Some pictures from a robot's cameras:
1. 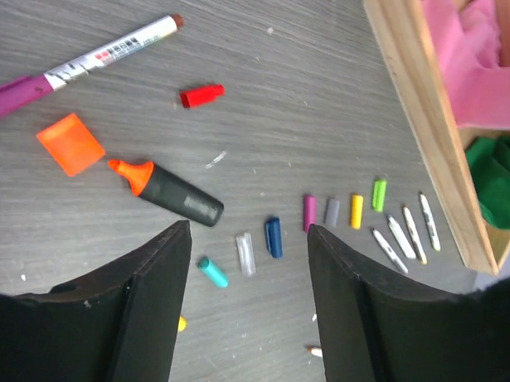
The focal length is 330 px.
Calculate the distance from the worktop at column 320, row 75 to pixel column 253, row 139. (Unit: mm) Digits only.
103
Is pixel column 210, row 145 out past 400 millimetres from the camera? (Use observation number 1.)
Nope.
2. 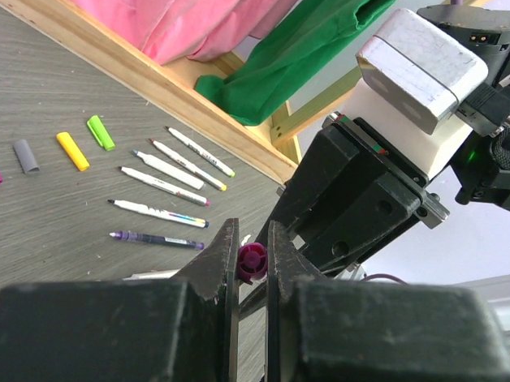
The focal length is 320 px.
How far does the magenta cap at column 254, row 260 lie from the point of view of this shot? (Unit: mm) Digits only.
119
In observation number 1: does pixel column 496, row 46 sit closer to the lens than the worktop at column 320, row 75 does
Nope.
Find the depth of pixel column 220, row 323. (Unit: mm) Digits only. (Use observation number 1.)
311
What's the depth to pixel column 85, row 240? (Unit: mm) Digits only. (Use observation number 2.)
298
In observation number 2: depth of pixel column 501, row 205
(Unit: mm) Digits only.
214
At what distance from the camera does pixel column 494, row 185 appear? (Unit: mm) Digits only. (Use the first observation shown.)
516
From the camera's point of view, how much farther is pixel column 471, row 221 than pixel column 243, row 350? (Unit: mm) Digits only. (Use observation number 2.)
259
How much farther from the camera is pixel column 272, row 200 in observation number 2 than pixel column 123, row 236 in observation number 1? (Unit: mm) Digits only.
357
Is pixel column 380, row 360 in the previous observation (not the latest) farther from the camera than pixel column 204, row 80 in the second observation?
Nope.
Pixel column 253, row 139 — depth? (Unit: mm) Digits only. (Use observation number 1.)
295
